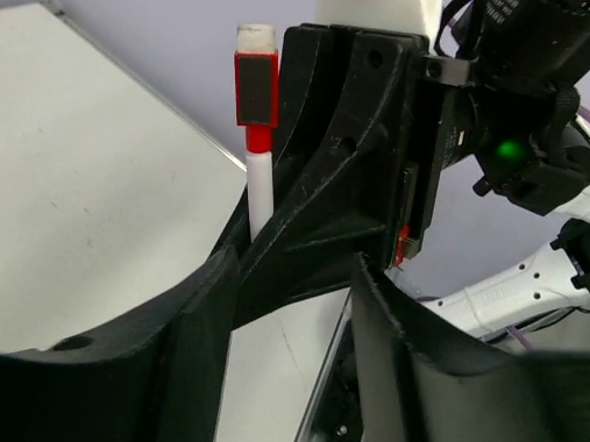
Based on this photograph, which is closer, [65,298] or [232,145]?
[65,298]

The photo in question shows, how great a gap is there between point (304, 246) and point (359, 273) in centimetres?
4.2

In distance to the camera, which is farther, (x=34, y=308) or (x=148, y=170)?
(x=148, y=170)

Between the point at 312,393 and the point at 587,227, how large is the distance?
1.264 feet

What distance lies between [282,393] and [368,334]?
1.666 feet

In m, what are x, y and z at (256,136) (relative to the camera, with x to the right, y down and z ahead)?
(-0.012, -0.027, 0.148)

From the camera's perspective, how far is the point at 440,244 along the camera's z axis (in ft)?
2.711

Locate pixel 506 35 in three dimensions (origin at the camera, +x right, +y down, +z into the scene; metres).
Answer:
(0.101, -0.088, 0.209)

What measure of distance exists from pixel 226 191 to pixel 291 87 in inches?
22.54

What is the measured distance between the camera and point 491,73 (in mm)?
223

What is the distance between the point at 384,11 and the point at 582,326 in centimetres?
76.4

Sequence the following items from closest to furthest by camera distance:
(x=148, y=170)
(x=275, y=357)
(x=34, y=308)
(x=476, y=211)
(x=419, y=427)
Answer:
1. (x=419, y=427)
2. (x=34, y=308)
3. (x=275, y=357)
4. (x=148, y=170)
5. (x=476, y=211)

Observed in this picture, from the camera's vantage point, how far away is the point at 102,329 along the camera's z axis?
0.086 metres

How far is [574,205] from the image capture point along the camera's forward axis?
32.2 centimetres

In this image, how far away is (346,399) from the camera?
1.992ft

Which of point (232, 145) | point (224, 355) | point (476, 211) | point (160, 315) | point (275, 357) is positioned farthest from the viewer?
point (232, 145)

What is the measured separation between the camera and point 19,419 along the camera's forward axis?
4.9cm

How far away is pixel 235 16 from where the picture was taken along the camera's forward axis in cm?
72.3

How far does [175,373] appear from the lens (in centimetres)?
8.9

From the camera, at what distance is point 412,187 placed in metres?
0.189

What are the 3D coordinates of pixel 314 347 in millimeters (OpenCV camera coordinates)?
(29, 180, 655)

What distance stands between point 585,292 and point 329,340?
13.82 inches
